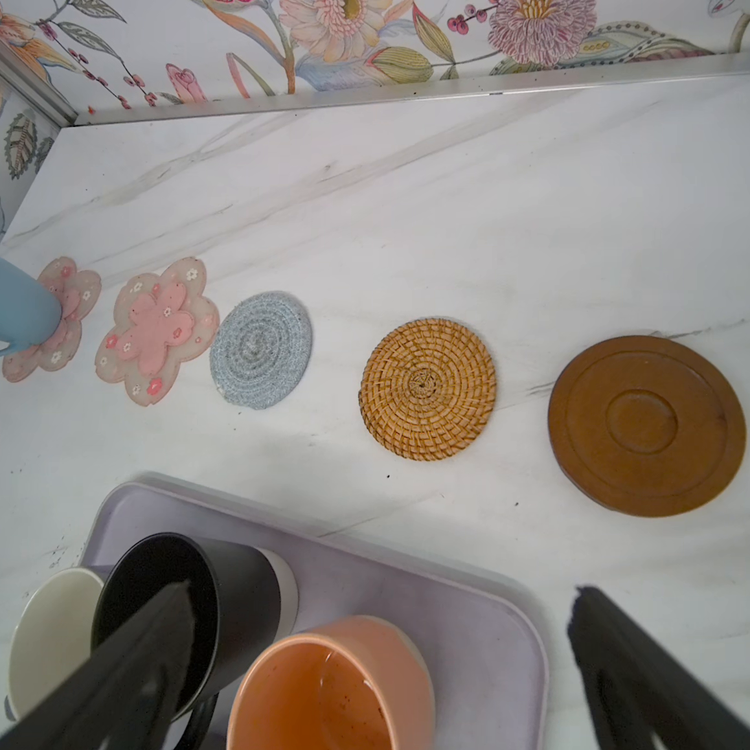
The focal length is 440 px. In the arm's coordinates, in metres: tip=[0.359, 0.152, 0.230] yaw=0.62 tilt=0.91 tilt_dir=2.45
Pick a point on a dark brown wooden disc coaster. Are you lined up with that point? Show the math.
Dark brown wooden disc coaster: at (647, 426)
Going straight down, the gripper lands at: (482, 590)
Gap right in the picture ≈ 0.110 m
Gap up in the picture ≈ 0.090 m
Picture right, in the arm's axes = (cos(yaw), sin(yaw)) = (cos(0.62), sin(0.62)) = (0.814, 0.581)
Picture up, in the arm's axes = (-sin(yaw), cos(yaw)) = (-0.581, 0.814)
Move = gap right × picture right + gap up × picture up = 0.110 × (0.814, 0.581) + 0.090 × (-0.581, 0.814) = (0.037, 0.137) m
Target = tip + move = (0.359, 0.152) + (0.037, 0.137) = (0.396, 0.289) m
Length of the move = √(0.037² + 0.137²) = 0.142 m
Lined up (within 0.02 m)? 0.142 ≥ 0.02, so no
